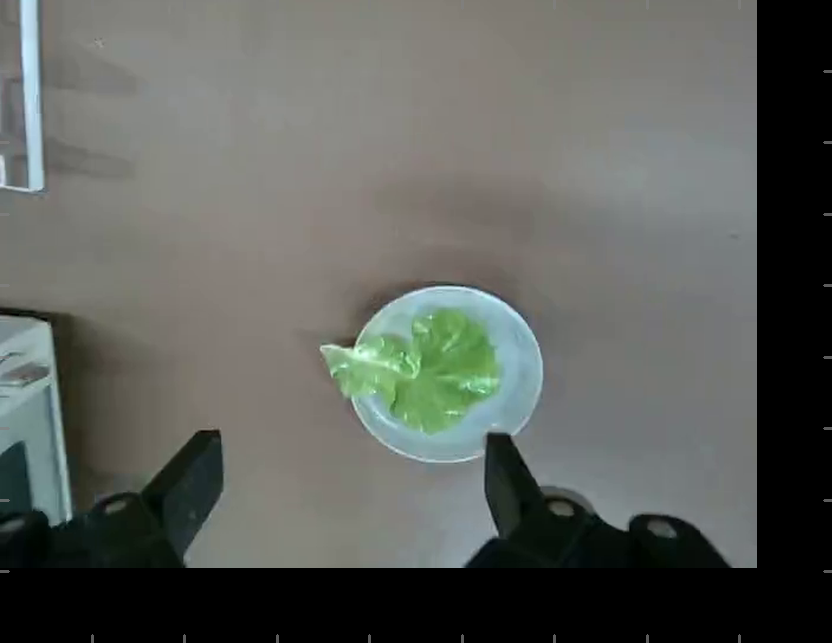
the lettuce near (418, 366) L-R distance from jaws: 4.0 cm to the right.
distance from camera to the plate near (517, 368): 44.2 cm.
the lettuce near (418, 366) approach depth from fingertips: 28.4 cm.
